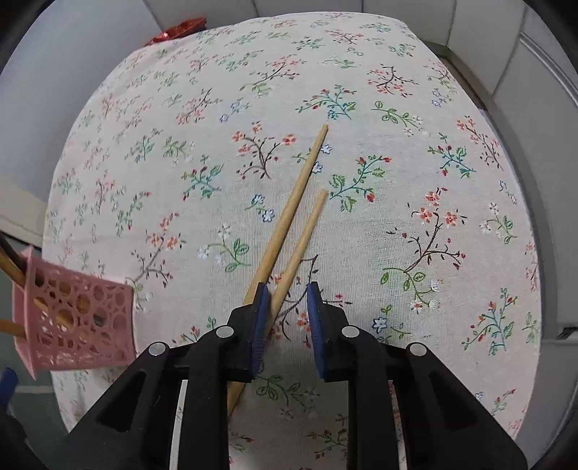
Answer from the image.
Relative to the camera, the surface at (139,203) sits at a depth of 17 centimeters.
Given the surface at (376,139) and the surface at (199,104), the farther one from the lens is the surface at (199,104).
The nearer to the camera, of the surface at (247,271) and the surface at (414,73), is the surface at (247,271).
From where the picture was taken, the surface at (219,68) is about 21 centimeters away.
From the lens, the surface at (122,274) is about 16 centimeters away.
